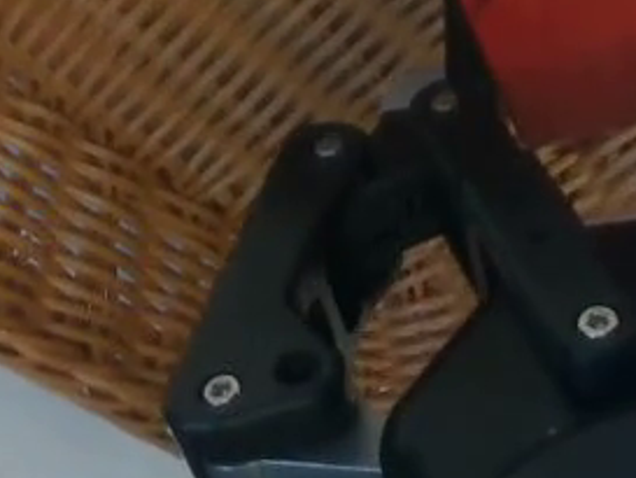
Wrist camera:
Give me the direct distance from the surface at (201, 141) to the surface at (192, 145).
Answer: roughly 0.3 cm
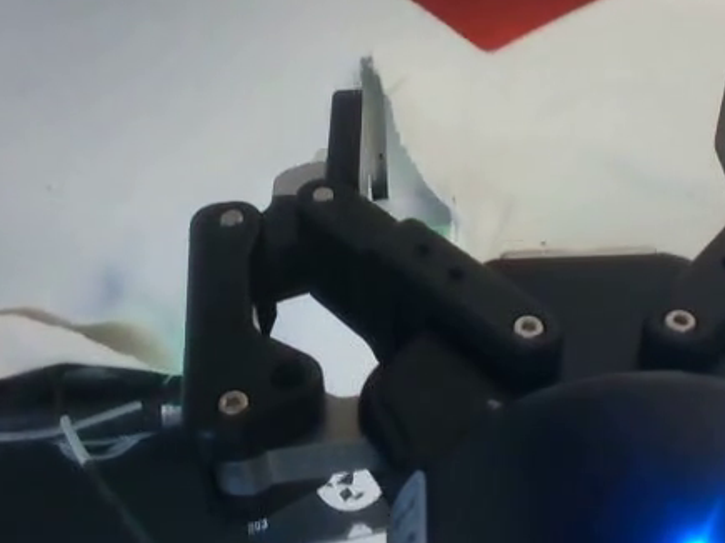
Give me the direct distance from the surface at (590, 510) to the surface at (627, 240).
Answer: roughly 57.4 cm
